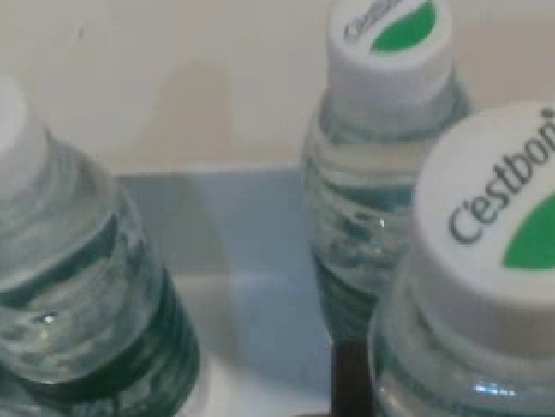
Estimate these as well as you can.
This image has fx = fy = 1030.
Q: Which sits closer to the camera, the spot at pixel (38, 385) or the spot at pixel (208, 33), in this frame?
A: The spot at pixel (38, 385).
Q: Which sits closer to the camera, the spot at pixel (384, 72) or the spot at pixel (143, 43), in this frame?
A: The spot at pixel (384, 72).
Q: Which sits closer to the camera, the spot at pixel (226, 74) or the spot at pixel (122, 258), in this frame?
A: The spot at pixel (122, 258).
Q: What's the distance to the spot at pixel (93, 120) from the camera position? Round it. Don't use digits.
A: Forty-nine centimetres.
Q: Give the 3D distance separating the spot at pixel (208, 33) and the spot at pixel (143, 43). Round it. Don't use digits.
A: Three centimetres.
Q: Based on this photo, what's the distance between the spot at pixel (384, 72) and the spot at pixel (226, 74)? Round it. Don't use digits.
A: Twenty-four centimetres.
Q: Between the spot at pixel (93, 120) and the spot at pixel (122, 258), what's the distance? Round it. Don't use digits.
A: Twenty centimetres.
